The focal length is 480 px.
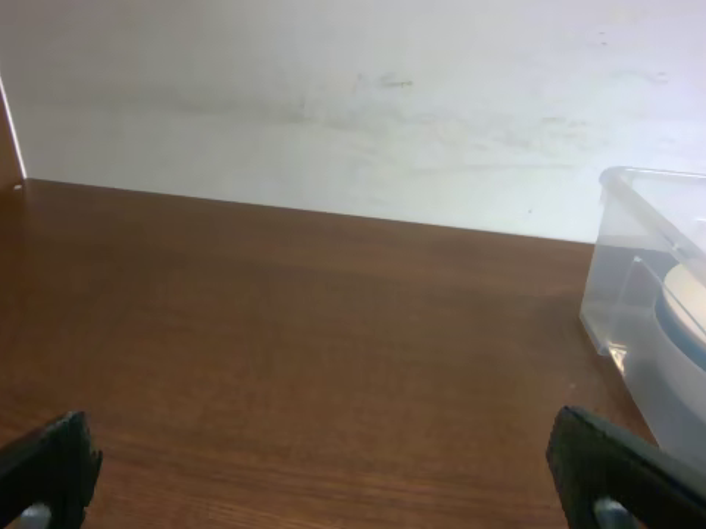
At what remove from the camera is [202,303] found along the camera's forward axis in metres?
0.436

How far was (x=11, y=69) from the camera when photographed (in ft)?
1.971

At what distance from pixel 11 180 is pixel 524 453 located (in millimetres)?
725

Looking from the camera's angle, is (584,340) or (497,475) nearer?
(497,475)

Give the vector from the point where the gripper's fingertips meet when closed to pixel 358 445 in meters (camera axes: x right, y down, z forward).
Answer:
(0.009, 0.084, 0.216)

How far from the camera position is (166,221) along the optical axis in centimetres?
58.1

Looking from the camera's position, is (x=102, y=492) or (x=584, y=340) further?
(x=584, y=340)

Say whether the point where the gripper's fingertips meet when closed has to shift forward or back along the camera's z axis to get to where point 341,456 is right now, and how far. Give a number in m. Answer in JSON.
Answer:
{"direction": "forward", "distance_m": 0.208}

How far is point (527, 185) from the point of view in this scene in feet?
1.933

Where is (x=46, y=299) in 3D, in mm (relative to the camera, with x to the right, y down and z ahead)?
(-281, 32, 421)

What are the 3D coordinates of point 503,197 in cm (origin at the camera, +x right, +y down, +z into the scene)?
(18.5, -8.3, 59.9)

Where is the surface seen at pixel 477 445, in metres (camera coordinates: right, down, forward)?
(0.082, 0.120, 0.319)

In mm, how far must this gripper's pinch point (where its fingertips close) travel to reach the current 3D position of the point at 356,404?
256

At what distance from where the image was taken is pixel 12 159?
25.47 inches

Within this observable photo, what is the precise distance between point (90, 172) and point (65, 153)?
4.2 centimetres

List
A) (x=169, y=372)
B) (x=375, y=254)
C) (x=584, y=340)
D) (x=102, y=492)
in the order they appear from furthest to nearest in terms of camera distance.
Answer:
(x=375, y=254) > (x=584, y=340) > (x=169, y=372) > (x=102, y=492)

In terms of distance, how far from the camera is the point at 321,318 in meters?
0.431

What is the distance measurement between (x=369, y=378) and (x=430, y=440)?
0.068 m

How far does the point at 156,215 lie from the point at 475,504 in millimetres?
490

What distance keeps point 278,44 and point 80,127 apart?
0.301 metres

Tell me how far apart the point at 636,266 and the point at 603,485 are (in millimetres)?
326

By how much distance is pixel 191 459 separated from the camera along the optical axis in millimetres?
290

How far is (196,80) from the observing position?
57.8 cm

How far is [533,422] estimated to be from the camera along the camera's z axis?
13.45 inches

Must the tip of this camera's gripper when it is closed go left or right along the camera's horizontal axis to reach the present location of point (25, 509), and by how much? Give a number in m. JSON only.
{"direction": "left", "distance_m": 0.045}

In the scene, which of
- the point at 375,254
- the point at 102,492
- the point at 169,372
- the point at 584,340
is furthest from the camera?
the point at 375,254

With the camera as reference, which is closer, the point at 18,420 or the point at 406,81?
the point at 18,420
